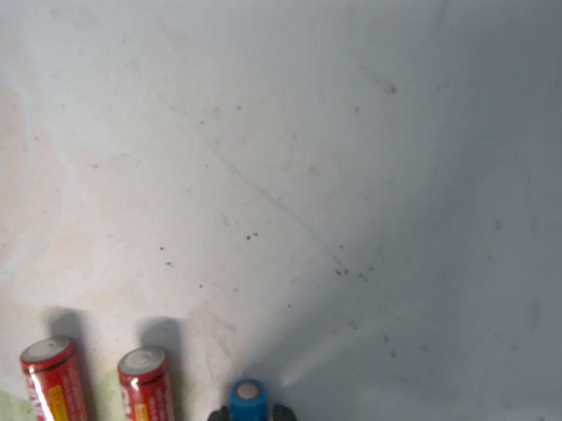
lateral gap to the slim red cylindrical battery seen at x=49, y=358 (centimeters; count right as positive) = -5.5
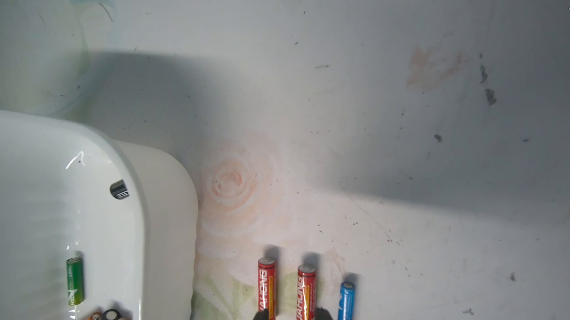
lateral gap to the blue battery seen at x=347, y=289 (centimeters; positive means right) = 4.3
